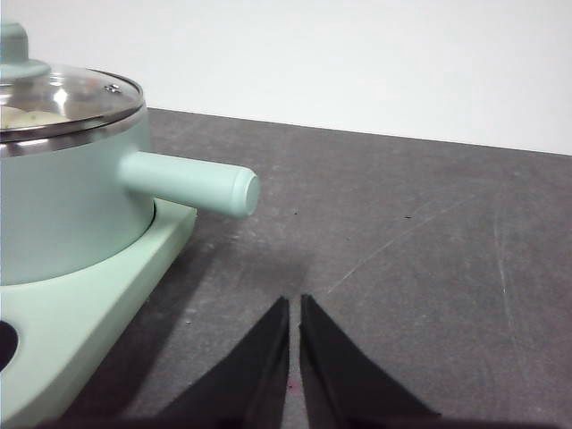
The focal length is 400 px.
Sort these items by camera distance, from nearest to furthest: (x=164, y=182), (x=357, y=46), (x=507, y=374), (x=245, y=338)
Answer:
(x=245, y=338), (x=164, y=182), (x=507, y=374), (x=357, y=46)

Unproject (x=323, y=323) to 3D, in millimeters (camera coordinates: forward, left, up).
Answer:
(101, -7, -28)

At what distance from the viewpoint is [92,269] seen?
0.833 ft

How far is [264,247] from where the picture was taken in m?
0.386

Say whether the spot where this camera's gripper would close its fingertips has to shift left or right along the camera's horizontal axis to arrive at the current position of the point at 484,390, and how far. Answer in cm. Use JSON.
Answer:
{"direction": "right", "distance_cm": 12.4}

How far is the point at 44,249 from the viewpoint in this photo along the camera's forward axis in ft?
0.770

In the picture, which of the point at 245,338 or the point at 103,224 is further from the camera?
the point at 103,224

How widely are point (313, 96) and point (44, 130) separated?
1.768ft

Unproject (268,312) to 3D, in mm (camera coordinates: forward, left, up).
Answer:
(108, 7, -27)

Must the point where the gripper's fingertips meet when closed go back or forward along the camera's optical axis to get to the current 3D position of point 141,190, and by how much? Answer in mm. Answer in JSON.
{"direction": "forward", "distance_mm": 128}

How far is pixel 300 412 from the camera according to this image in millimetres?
242

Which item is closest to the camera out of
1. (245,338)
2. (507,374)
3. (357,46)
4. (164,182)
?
(245,338)

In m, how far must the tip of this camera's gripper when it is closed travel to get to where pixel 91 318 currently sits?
0.149

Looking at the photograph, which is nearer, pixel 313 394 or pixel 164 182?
pixel 313 394

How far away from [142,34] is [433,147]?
0.527 metres

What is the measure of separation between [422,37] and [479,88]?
124 mm

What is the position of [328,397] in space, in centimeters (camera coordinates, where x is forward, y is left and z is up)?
(7.7, -0.7, -3.5)

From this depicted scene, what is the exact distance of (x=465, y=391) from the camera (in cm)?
26.2

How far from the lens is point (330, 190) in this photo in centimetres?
50.2

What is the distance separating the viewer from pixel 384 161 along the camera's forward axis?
0.601 metres

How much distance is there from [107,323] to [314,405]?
0.170 m

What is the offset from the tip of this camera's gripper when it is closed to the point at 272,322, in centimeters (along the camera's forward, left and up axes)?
(-2.1, 0.6, 0.2)

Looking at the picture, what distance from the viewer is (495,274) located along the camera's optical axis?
37.4 cm

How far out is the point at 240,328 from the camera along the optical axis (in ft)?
0.966

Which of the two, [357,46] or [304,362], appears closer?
[304,362]

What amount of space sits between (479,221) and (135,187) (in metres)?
0.375

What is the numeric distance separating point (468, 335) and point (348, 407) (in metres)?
0.274
